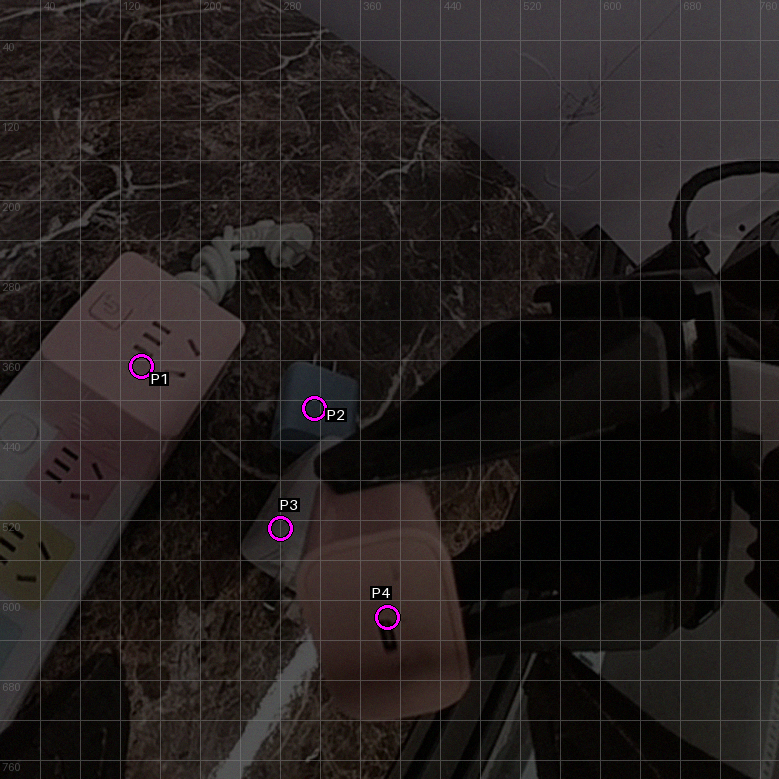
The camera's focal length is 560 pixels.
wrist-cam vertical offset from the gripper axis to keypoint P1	up: 1.9 cm
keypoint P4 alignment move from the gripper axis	right: 0.9 cm, up: 1.2 cm
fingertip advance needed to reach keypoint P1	11.3 cm
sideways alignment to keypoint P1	left: 6.6 cm
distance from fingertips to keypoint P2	20.1 cm
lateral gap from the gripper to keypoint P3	left: 2.1 cm
